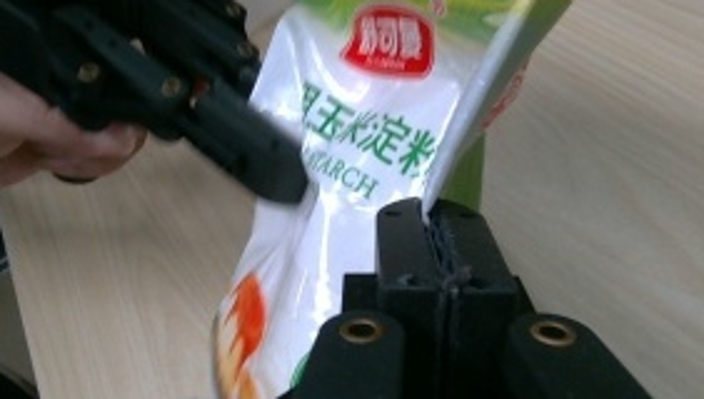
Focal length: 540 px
Depth-wise, which is further back, point <682, 125> or point <370, 360>?
point <682, 125>
Say the depth of point <218, 285>. Report lengths in cm. Number only.
25.7
What is the range offset of point <71, 200> behind point <493, 300>? Report lengths in cm. Number only.
25.7
What's the camera's distance to point <675, 362>? Report lengths in cm. Number only.
17.5
